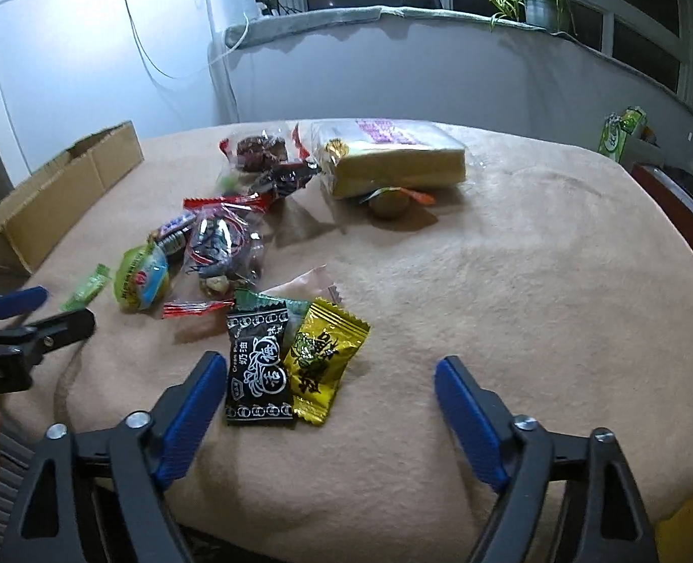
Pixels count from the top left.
Q1. Find the real distance, not the image one, between the surface at (519, 352) and the surface at (401, 417). Report lengths in cm. Digits only.
A1. 6.3

Q2. I wonder if the surface at (401, 417) is further away from the camera than the surface at (325, 201). Answer yes or no.
A2. no

Q3. What distance is the surface at (213, 409) from the camera at (cm)? Digits only.
A3. 9.3

Q4. Tell me the distance from the viewpoint to the surface at (519, 352). Report lengths in cm. Digits only.
A4. 12.6

Q5. Next: the surface at (430, 166) or the surface at (242, 435), which is closer to the camera?
A5. surface at (242, 435)

